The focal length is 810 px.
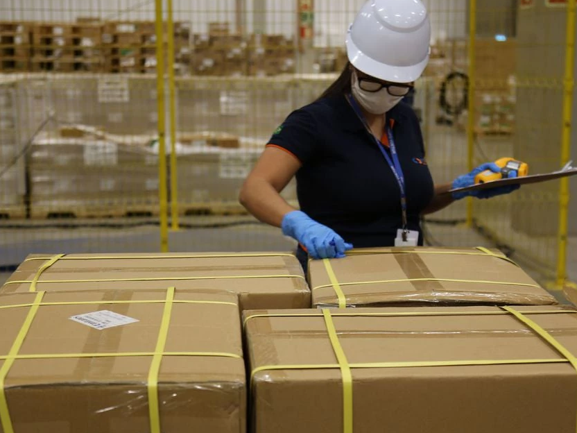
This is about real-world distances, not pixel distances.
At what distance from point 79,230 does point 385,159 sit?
203 inches

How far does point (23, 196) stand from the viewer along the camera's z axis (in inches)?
302

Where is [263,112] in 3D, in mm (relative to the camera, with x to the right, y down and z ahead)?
(-237, -998, 7844)

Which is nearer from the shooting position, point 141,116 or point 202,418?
point 202,418

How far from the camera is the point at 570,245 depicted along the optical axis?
284 inches

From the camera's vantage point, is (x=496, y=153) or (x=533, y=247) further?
(x=496, y=153)

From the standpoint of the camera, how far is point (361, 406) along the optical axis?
4.74ft

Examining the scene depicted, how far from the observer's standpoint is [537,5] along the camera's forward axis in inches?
270

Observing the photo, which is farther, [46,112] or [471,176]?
[46,112]

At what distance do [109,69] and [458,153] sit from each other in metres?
4.81

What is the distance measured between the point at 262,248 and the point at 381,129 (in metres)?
3.95

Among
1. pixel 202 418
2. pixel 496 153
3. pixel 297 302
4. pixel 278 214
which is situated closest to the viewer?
pixel 202 418

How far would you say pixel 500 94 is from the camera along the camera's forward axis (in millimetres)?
9646

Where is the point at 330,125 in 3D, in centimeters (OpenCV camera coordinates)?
(15, -31, 283)

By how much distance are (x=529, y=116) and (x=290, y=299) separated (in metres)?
5.60

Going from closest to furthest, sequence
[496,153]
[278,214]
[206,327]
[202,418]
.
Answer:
[202,418] < [206,327] < [278,214] < [496,153]

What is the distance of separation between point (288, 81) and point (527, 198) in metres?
2.46

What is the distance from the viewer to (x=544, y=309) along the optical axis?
1.90 m

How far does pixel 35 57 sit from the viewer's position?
26.1ft

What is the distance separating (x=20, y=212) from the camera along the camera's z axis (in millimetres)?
7647

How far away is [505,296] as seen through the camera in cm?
200

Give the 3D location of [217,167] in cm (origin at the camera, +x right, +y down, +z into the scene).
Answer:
(-68, -47, 780)

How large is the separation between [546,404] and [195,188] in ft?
21.5
